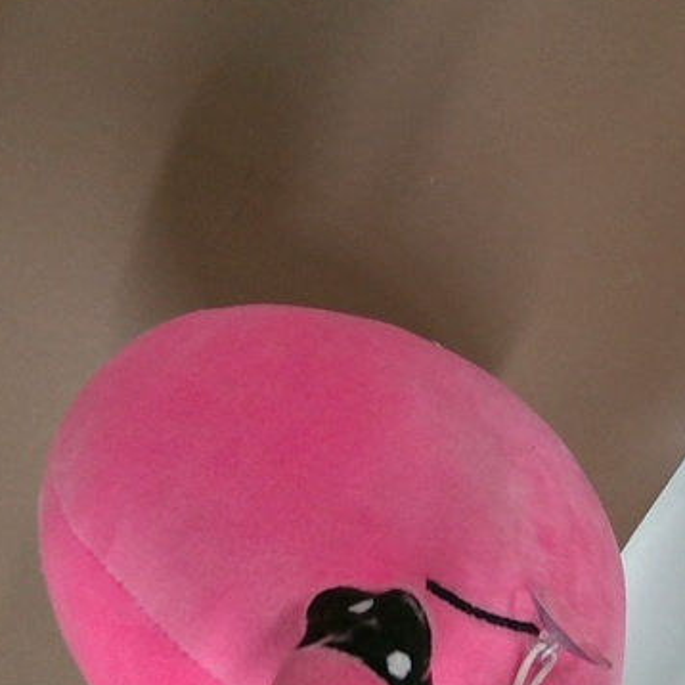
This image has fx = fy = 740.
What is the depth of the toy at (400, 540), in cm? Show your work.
Actual span ≈ 12.4 cm
Edges: (87, 678), (575, 465)
Span in pixels = √((575 - 87)² + (678 - 465)²) = 532 px
Distance from the camera = focal length × actual span / span in pixels = 740 × 12.4 / 532 = 17.2 cm
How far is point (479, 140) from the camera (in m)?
0.392
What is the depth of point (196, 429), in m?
0.172
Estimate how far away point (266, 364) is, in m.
0.186
